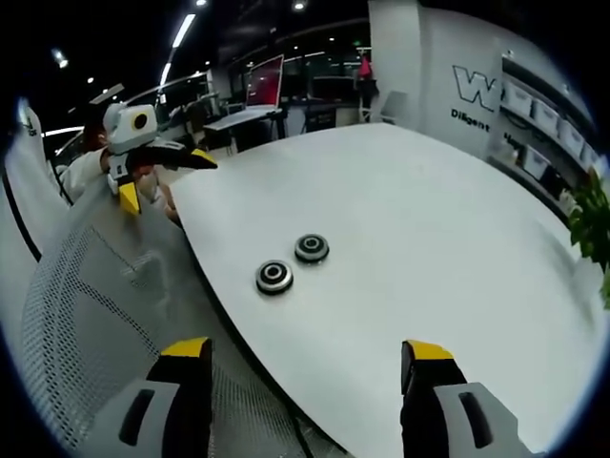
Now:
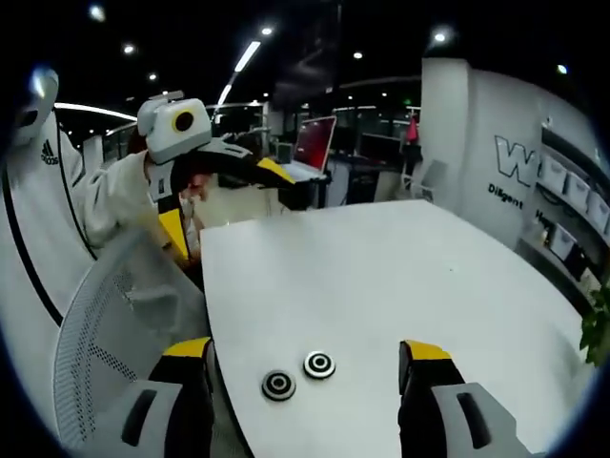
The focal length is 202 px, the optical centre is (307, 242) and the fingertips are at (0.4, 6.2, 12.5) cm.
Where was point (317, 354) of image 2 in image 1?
[308, 236]
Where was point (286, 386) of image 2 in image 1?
[281, 274]
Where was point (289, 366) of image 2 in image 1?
[281, 257]
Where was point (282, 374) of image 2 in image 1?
[275, 263]
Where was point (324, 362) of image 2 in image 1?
[316, 242]
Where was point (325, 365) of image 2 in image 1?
[317, 245]
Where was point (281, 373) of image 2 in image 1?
[274, 262]
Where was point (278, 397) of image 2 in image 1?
[275, 288]
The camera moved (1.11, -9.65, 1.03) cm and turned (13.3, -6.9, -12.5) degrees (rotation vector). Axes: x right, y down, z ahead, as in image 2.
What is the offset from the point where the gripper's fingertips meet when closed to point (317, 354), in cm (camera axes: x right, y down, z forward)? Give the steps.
Same point in image 1: (308, 236)
Lens distortion: too large to triangulate
Depth ~ 24.7 cm
Right of the camera ~ 1.4 cm
Down from the camera ~ 15.4 cm
From the fingertips = (right, down, depth) - fingertips = (1.4, 15.4, 24.7) - (0.4, 6.2, 12.5) = (1.0, 9.2, 12.2) cm
Between the fingers? no
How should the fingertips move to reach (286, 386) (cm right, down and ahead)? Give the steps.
Same point in image 1: (281, 274)
Lens distortion: too large to triangulate
Depth ~ 20.4 cm
Right of the camera ~ -2.7 cm
Down from the camera ~ 18.0 cm
From the fingertips = (right, down, depth) - fingertips = (-2.7, 18.0, 20.4) - (0.4, 6.2, 12.5) = (-3.1, 11.8, 7.9) cm
Between the fingers? no
